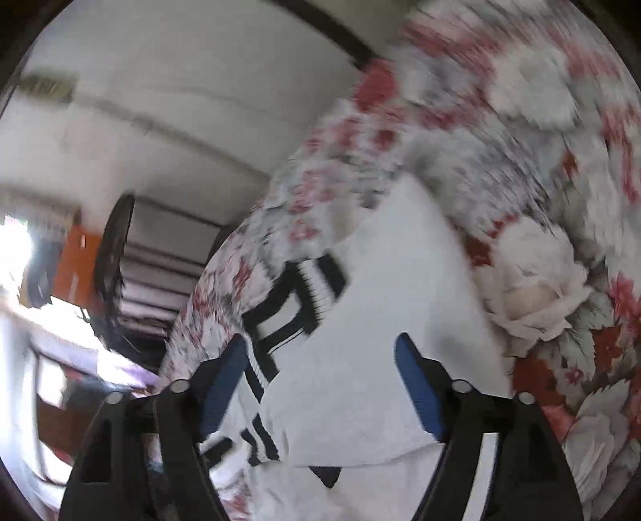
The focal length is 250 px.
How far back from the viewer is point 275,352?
11.02 inches

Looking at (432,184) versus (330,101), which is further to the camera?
(330,101)

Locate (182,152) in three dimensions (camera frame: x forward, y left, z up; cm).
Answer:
(62.7, 44.6, 38.4)

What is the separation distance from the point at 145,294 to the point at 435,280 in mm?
1305

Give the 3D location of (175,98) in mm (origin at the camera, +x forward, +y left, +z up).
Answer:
(400, 350, 417)

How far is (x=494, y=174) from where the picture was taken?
4.90 inches

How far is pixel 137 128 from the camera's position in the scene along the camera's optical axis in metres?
0.35

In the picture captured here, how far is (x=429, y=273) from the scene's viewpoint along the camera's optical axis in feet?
0.47

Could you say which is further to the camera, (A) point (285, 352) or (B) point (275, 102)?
(B) point (275, 102)

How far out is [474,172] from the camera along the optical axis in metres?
0.14

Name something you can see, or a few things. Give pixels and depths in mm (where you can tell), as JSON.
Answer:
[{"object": "pale wall", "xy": [180, 100], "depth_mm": 411}, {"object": "dark metal rack", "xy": [116, 256]}, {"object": "floral cloth", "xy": [500, 140], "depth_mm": 118}, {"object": "folded sleeve", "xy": [384, 320], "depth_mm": 169}, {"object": "collar", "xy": [296, 296], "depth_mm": 263}]

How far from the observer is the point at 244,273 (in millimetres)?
362

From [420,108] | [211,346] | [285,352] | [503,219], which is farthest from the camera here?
[211,346]

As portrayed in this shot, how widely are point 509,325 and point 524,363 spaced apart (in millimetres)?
24

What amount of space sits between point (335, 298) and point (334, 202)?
0.293ft

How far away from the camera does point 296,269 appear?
0.27 metres

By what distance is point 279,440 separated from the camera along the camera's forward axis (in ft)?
0.78

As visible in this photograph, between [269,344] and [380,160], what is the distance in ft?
0.79
